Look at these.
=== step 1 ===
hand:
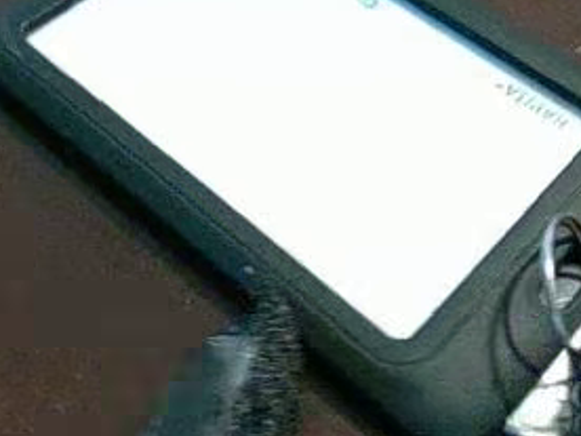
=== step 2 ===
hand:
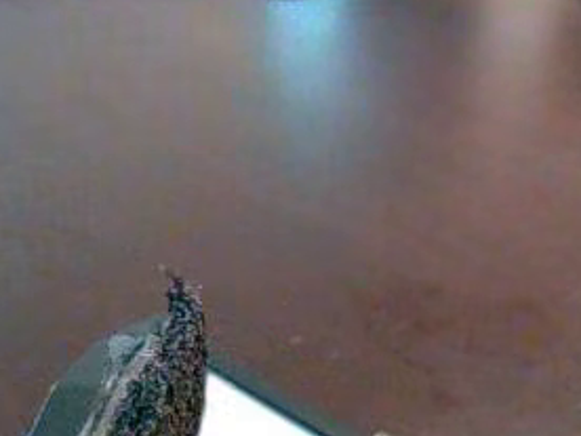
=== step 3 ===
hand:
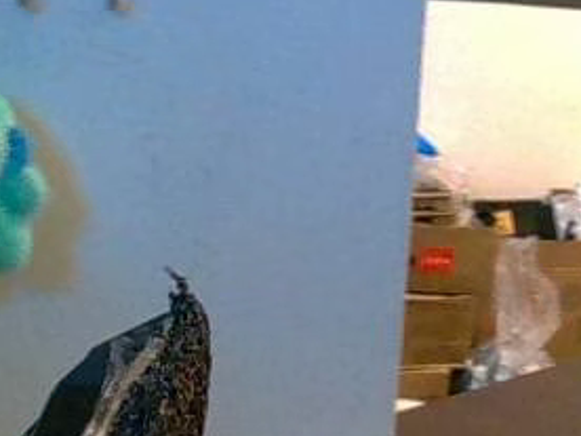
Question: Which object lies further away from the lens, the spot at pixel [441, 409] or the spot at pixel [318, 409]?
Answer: spot at pixel [441, 409]

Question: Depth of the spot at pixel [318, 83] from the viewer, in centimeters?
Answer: 43.8

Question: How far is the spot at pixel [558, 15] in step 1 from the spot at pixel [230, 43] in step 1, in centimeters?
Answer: 6.1

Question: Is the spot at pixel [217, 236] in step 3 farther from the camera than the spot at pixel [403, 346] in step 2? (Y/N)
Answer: Y

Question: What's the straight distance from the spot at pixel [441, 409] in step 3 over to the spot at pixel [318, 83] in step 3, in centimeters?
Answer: 36.6

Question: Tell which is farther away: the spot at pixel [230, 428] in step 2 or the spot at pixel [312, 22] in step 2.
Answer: spot at pixel [312, 22] in step 2

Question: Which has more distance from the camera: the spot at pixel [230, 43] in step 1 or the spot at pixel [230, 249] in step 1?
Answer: spot at pixel [230, 43] in step 1

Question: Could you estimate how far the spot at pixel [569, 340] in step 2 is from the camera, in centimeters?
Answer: 28.9

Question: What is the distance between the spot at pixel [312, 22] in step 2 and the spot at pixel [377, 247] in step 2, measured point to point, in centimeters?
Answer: 28.0

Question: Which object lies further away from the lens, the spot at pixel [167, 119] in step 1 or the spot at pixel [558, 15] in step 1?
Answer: spot at pixel [558, 15] in step 1

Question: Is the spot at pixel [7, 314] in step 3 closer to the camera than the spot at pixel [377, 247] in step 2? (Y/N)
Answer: N

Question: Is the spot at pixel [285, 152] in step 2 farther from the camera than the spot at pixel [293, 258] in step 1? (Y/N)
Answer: Y

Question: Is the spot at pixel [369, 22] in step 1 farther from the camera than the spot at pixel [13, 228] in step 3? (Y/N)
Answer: N

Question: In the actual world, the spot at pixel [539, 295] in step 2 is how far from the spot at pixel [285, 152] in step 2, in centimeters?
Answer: 15.0

